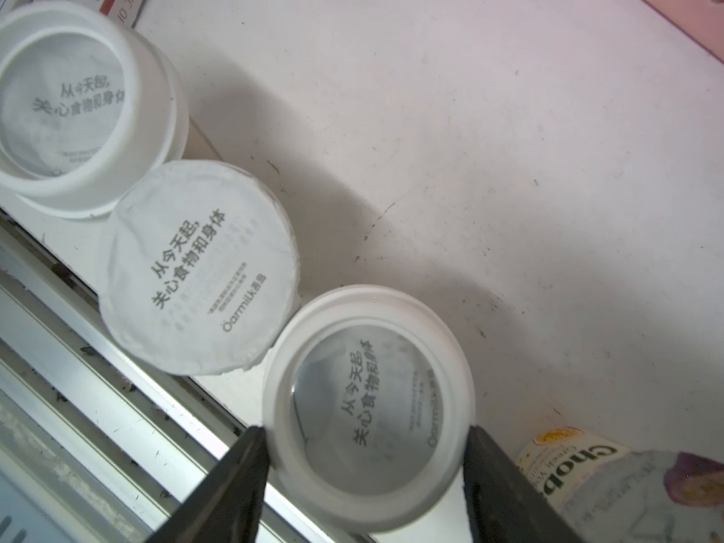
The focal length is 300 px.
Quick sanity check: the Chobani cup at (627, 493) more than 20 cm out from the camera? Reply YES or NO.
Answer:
NO.
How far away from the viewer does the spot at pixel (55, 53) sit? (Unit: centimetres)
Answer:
10.7 cm.
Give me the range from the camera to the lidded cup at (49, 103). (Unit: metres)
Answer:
0.110 m.
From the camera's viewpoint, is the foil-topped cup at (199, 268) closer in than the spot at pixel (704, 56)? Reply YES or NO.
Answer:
YES.
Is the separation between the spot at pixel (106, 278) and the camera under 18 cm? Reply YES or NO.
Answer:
YES.
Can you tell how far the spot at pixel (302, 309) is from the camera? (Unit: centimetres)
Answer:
9.6 cm.
